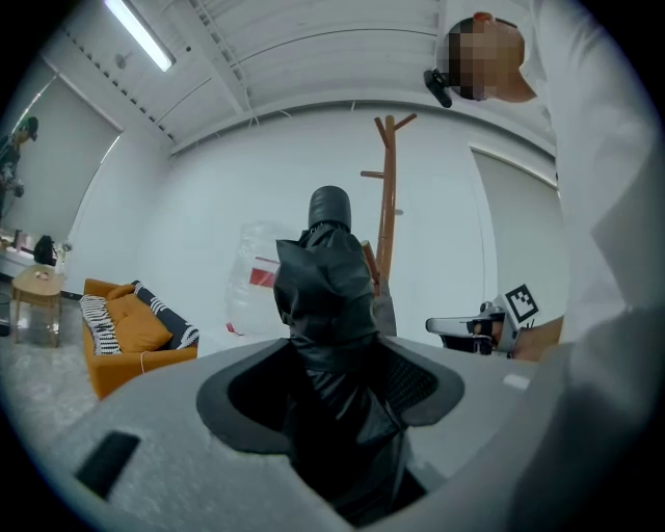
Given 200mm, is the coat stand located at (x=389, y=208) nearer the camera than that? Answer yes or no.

no

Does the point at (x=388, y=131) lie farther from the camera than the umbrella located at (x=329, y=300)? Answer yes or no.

yes

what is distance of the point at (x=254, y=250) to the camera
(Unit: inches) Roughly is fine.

22

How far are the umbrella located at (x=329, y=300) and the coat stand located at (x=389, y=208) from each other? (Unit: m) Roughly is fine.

0.32

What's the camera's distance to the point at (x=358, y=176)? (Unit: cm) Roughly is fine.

90

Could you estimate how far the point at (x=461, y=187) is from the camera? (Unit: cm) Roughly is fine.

76

